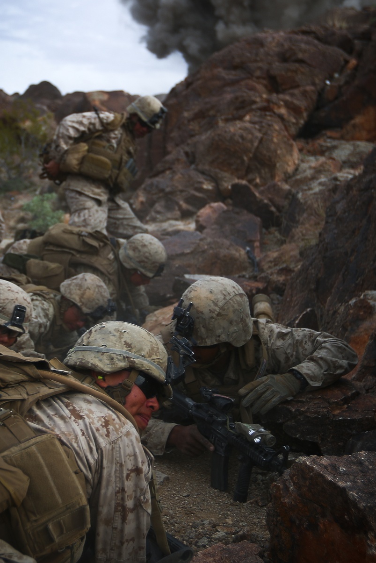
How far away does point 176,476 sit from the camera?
318 cm

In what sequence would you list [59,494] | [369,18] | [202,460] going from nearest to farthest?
1. [59,494]
2. [202,460]
3. [369,18]

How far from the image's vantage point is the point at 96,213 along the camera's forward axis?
6.09m

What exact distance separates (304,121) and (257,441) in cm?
1083

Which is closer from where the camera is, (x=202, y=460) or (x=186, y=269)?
(x=202, y=460)

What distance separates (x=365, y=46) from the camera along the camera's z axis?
13432mm

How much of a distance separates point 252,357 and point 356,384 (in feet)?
2.54

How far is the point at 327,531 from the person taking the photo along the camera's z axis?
1923mm

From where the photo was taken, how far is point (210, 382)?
11.5 ft

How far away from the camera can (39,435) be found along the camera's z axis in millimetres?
1805

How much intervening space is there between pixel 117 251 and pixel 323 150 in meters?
7.87

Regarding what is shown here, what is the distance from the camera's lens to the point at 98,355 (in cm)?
228

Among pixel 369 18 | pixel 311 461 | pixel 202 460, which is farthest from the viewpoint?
pixel 369 18

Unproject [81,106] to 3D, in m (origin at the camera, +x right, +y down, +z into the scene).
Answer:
(-4.83, -7.90, 22.40)

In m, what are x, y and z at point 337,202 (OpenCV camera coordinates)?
(1.68, -0.89, 5.64)

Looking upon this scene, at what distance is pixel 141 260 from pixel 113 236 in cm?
90

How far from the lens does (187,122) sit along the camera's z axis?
1257 cm

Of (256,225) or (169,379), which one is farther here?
(256,225)

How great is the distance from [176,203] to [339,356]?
7386 mm

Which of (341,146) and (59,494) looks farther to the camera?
(341,146)

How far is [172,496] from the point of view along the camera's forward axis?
2.91 meters

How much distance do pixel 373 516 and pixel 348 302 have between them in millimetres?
2647

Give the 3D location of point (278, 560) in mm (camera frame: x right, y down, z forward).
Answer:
(363, 1121, 2071)
